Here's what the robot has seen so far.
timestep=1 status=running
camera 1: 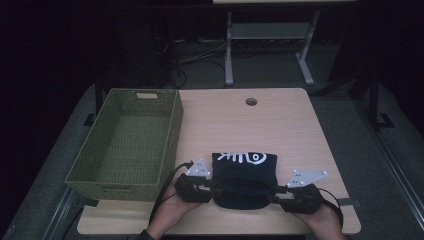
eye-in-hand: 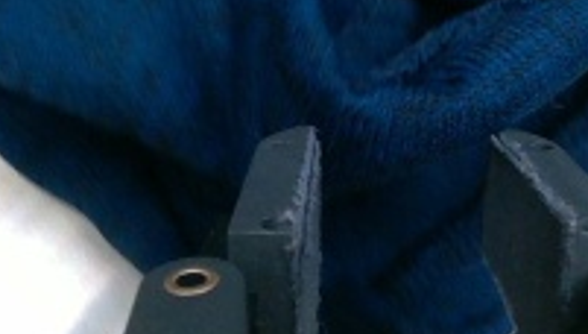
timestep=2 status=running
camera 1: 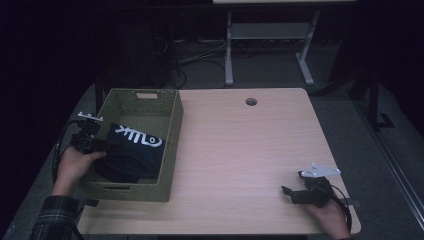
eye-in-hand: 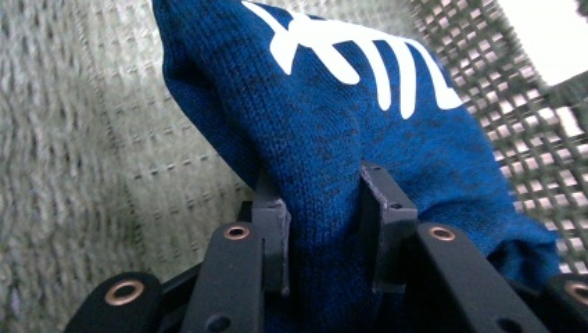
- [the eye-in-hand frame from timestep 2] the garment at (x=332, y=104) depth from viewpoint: 9.2 centimetres.
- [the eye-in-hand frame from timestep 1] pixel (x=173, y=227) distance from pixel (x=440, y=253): 6.1 centimetres.
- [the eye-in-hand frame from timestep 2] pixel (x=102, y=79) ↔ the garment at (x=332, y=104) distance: 18.4 centimetres.
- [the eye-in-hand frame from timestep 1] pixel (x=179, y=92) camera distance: 14.7 centimetres.
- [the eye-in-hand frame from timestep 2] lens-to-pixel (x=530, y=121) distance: 19.5 centimetres.
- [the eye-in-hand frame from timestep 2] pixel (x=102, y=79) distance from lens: 20.3 centimetres.
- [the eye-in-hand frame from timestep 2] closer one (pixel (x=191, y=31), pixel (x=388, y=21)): Pixel (x=191, y=31).
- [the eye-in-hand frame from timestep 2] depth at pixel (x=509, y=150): 21.4 centimetres.
